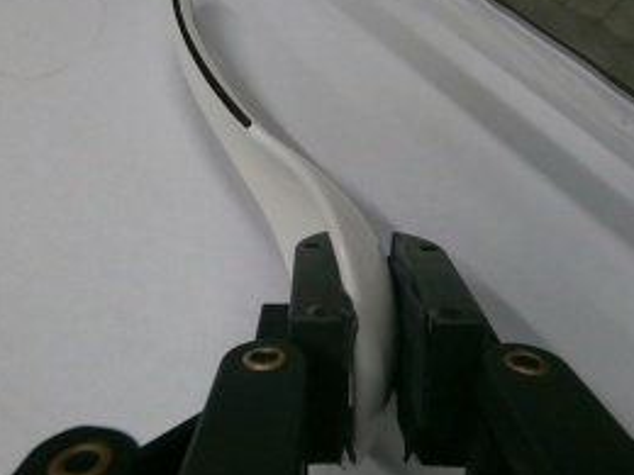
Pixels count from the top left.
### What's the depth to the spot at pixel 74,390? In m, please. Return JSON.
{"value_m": 0.116}

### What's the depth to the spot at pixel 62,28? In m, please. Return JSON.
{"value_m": 0.159}

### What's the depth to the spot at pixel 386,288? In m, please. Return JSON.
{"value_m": 0.085}

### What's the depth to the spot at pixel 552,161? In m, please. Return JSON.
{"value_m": 0.124}

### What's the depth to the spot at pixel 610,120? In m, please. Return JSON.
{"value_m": 0.127}

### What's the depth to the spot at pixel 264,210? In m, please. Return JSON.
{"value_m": 0.115}

